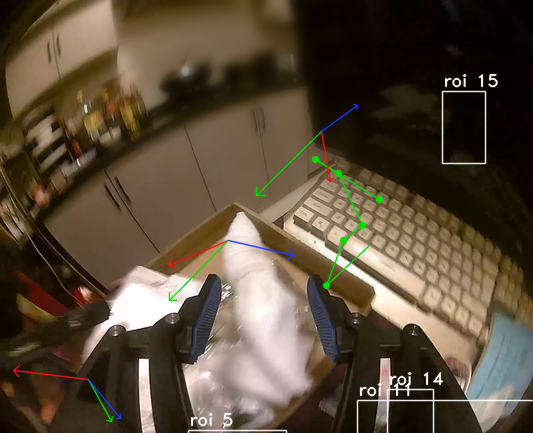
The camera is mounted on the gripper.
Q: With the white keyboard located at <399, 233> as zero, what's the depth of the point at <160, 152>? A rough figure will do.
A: ~55cm
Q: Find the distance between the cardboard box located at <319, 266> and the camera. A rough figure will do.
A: ~19cm
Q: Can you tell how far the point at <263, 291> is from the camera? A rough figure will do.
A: ~13cm
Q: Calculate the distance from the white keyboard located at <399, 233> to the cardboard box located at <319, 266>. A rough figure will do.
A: ~10cm
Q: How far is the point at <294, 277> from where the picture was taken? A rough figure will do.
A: ~22cm
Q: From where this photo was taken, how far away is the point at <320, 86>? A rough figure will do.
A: ~21cm
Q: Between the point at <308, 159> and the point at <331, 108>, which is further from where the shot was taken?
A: the point at <308, 159>
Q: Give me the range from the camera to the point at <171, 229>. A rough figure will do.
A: ~96cm
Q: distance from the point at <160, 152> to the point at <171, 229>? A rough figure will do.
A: ~39cm
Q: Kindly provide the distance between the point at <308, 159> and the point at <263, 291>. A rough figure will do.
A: ~151cm
